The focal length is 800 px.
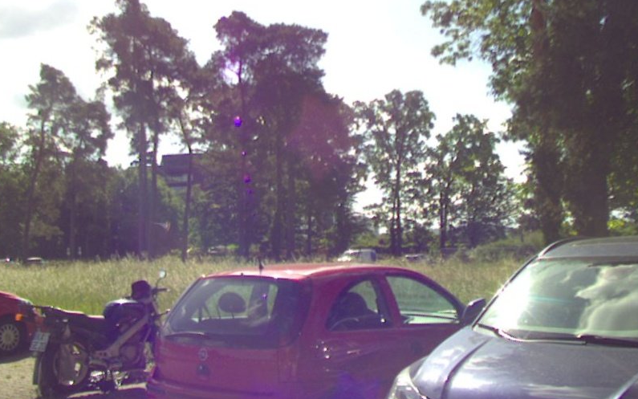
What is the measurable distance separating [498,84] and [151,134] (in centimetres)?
3993

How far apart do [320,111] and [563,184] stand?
1416 inches

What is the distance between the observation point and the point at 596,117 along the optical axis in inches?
887

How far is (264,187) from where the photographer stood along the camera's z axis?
2388 inches

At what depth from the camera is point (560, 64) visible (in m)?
22.8

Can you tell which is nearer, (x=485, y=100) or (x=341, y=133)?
(x=485, y=100)

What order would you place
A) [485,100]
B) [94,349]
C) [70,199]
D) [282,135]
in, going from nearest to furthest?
[94,349]
[485,100]
[282,135]
[70,199]

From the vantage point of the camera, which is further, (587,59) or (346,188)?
(346,188)

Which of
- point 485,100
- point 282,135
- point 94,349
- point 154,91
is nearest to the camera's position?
point 94,349

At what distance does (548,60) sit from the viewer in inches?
896

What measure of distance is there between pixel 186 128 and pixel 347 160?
515 inches

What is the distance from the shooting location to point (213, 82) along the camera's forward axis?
62787 millimetres

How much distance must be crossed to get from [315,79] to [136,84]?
14.6 metres

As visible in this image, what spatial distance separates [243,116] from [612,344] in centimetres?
5797

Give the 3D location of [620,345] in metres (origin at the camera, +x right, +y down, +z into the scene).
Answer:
(1.48, 0.71, 4.08)

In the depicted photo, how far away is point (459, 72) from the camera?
108 feet

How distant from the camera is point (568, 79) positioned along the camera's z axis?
2420cm

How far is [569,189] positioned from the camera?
23028 mm

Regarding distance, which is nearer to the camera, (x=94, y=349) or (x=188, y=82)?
(x=94, y=349)

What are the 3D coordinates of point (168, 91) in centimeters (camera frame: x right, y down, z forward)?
(-1109, -769, 5839)

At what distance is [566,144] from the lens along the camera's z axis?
22.8 m

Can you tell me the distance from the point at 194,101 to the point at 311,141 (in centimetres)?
960

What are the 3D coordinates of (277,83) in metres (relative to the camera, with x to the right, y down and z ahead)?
(-3.33, -8.58, 61.43)
